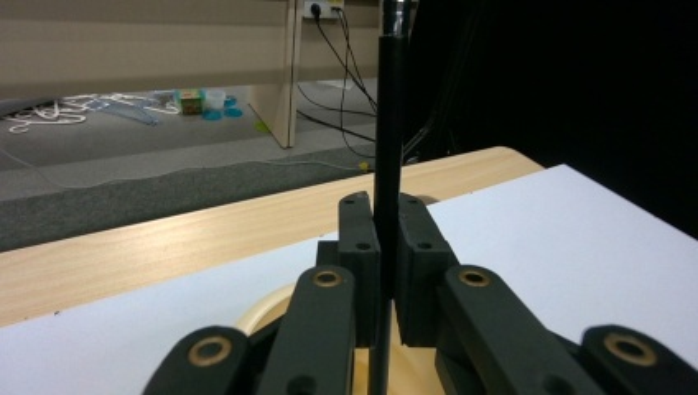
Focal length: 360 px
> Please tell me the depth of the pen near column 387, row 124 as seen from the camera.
0.089m
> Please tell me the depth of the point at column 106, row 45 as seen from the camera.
1.164m
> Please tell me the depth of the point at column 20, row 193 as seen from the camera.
1.266m
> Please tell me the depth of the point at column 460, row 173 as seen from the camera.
0.493m
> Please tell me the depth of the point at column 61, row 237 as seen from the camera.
1.143m
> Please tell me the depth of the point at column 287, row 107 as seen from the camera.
1.581m
